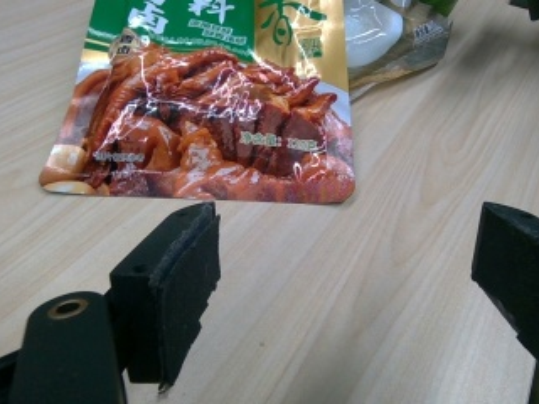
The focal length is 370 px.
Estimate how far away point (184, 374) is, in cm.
13.9
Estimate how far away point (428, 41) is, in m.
0.264
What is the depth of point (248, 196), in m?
0.192
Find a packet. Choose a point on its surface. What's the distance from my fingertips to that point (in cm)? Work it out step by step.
Where the fingertips would meet: pixel (346, 226), depth: about 11.4 cm
Packet: pixel (206, 118), depth: about 20.2 cm
Forward = object depth - fingertip depth = 20.2 - 11.4 = 8.8 cm
Right of the fingertips: about -7.0 cm
Down from the fingertips: about -5.4 cm
Distance = sqrt(forward^2 + right^2 + down^2) = sqrt(8.8^2 + (-7.0)^2 + (-5.4)^2) = 12.5 cm
